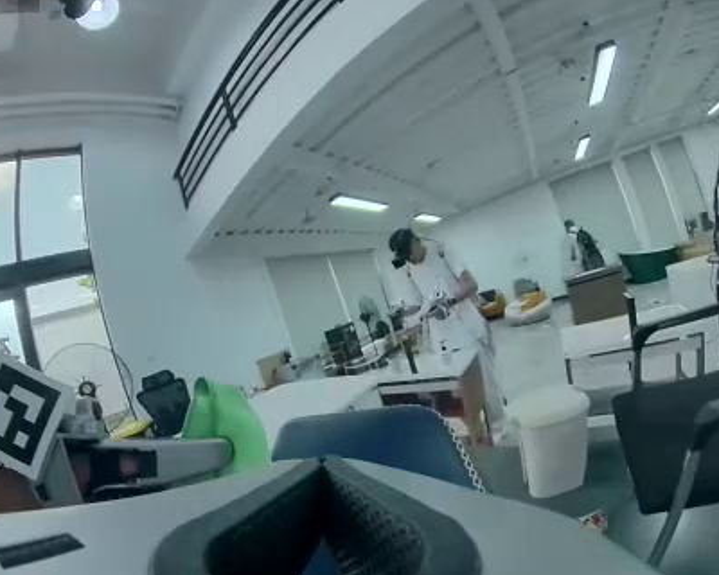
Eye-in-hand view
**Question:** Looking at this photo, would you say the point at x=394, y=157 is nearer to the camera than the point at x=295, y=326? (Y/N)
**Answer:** Y

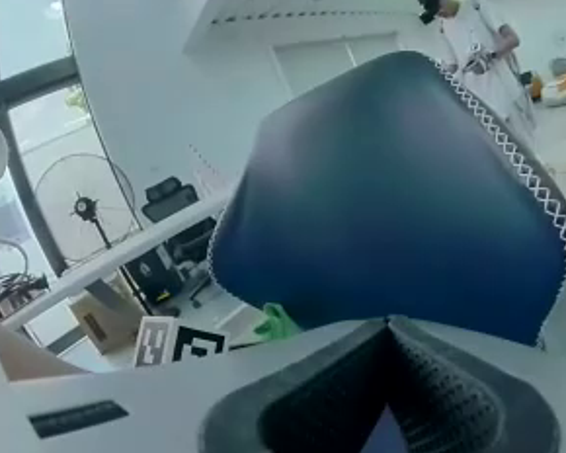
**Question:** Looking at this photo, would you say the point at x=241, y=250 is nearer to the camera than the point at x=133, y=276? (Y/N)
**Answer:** Y

